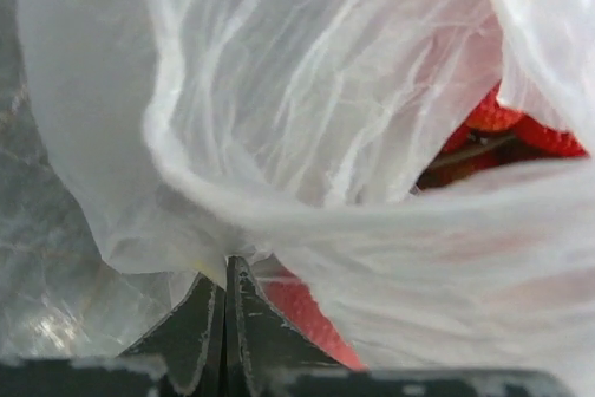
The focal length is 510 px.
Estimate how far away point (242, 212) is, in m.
0.155
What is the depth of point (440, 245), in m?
0.173
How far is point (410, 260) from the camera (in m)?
0.173
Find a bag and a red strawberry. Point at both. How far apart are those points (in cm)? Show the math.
Bag: pixel (265, 58), depth ≈ 15.6 cm
Red strawberry: pixel (557, 143), depth ≈ 17.2 cm
Difference in the image plane ≈ 10.3 cm
Depth difference = 17.2 − 15.6 = 1.6 cm
Straight-line distance = √(difference in the image plane² + depth difference²) = √(10.3² + 1.6²) = 10.4 cm
